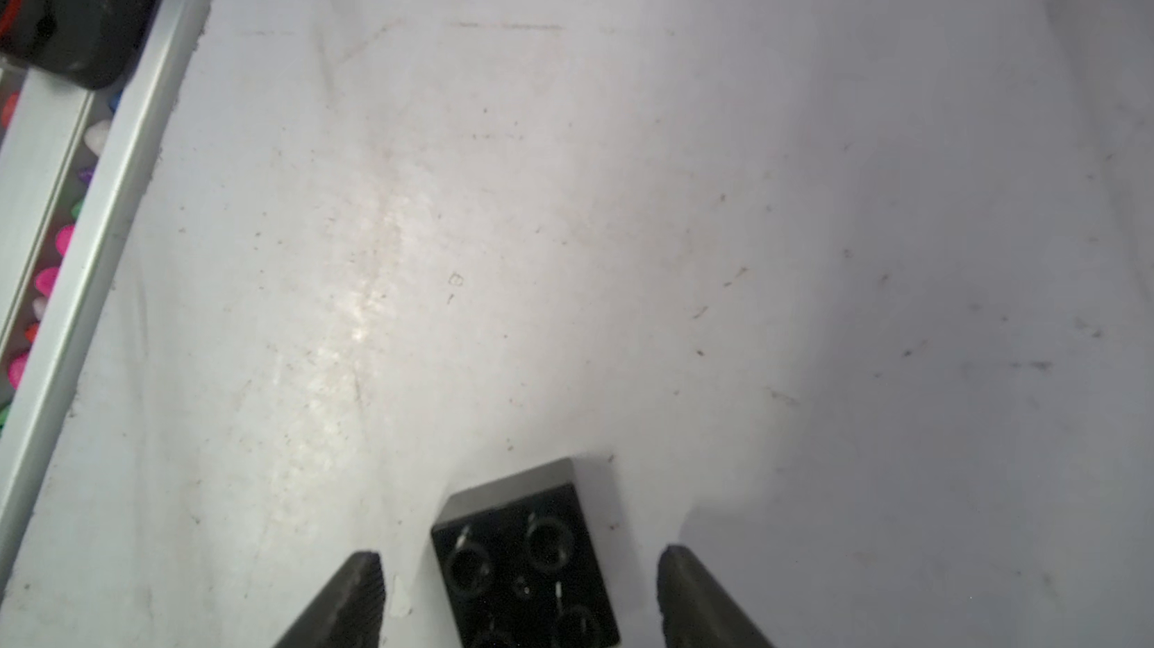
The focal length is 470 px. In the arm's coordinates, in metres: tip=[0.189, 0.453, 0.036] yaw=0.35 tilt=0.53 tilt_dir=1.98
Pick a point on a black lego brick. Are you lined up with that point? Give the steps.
Black lego brick: pixel (523, 573)
Where the gripper would land: (517, 575)
Gap right in the picture ≈ 0.001 m
Gap up in the picture ≈ 0.001 m
Picture right, in the arm's axes = (cos(yaw), sin(yaw)) = (cos(0.35), sin(0.35)) = (0.939, 0.343)
Picture up, in the arm's axes = (-sin(yaw), cos(yaw)) = (-0.343, 0.939)
Move = gap right × picture right + gap up × picture up = 0.001 × (0.939, 0.343) + 0.001 × (-0.343, 0.939) = (0.001, 0.001) m
New position = tip + move = (0.189, 0.453) + (0.001, 0.001) = (0.190, 0.454) m
Distance to move = √(0.001² + 0.001²) = 0.001 m
Lined up (within 0.02 m)? 0.001 < 0.02, so yes
